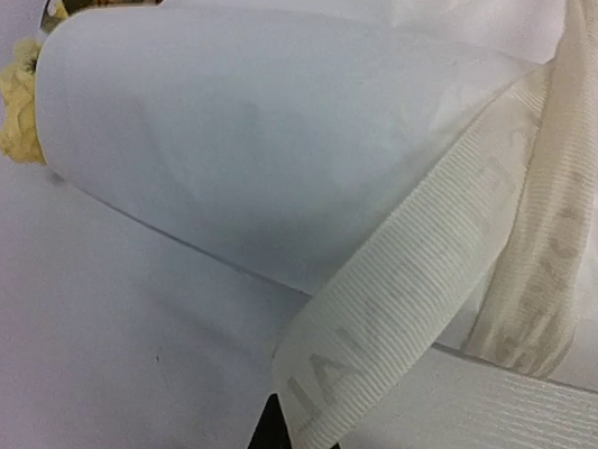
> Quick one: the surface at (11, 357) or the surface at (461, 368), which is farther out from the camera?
Probably the surface at (11, 357).
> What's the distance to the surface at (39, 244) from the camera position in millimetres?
That's 217 mm.
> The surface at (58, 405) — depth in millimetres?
Roughly 182 mm from the viewpoint.
